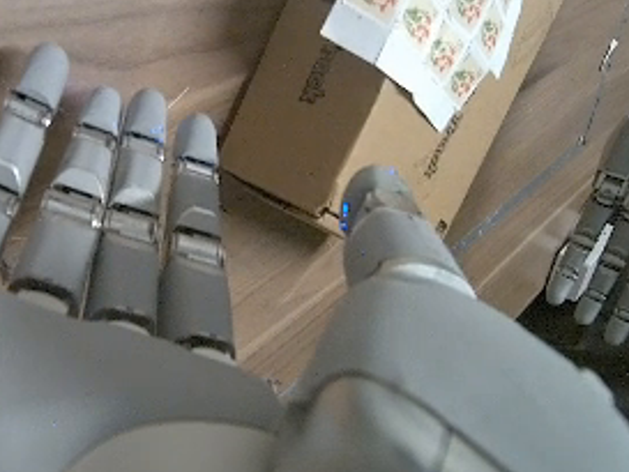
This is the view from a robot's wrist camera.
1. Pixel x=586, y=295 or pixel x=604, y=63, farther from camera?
Pixel x=604, y=63
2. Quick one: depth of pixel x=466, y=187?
Approx. 339 millimetres
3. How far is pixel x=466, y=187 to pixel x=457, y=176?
Approx. 22 millimetres
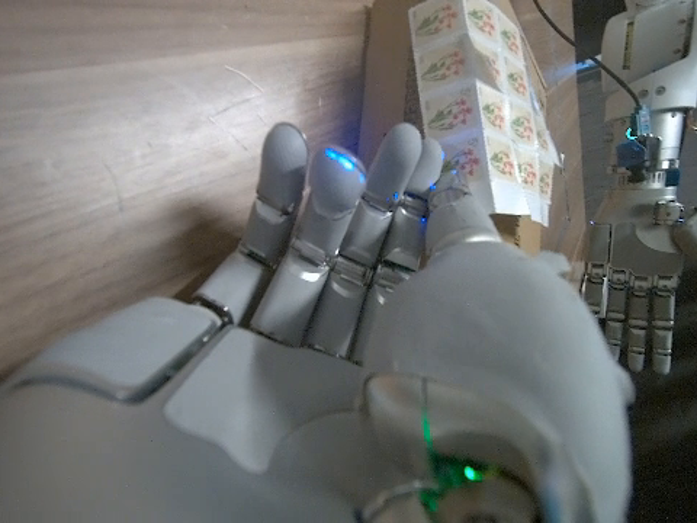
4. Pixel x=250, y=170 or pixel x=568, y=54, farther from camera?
Pixel x=568, y=54
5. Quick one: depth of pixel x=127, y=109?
Approx. 114 millimetres
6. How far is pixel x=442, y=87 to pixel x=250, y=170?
Approx. 98 millimetres
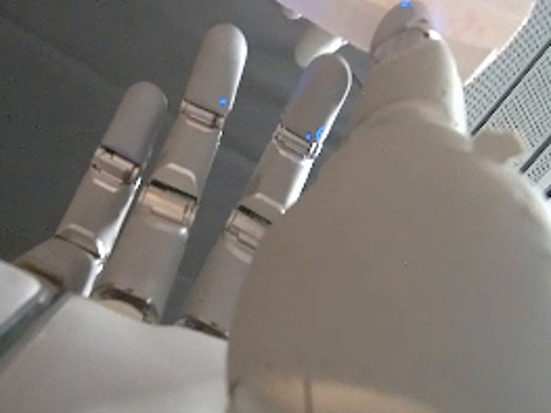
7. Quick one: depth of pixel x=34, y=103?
Approx. 548 millimetres
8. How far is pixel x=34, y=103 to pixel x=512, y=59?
Approx. 1352 millimetres
